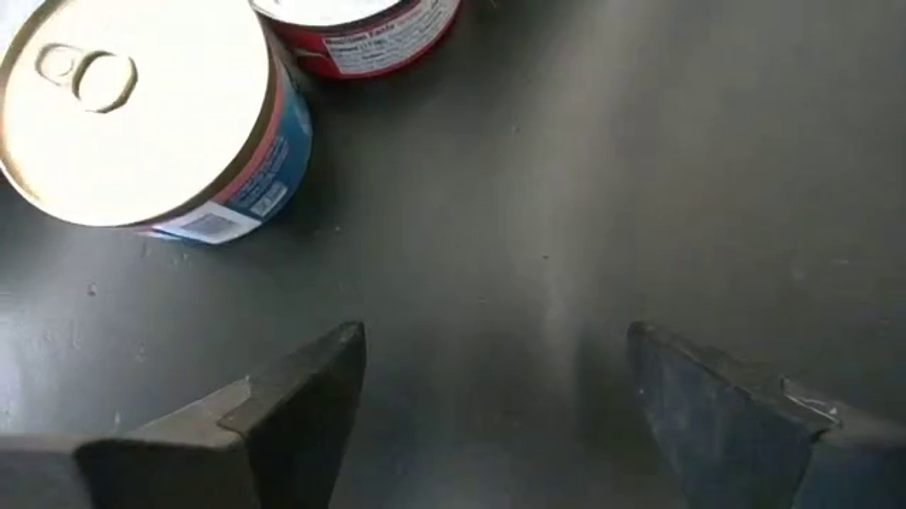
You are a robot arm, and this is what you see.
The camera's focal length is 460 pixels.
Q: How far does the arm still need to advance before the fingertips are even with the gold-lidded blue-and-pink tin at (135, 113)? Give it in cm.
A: 3.3 centimeters
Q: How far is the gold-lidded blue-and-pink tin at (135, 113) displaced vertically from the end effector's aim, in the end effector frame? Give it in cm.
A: 5.0 centimeters up
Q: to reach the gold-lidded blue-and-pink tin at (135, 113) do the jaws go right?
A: no
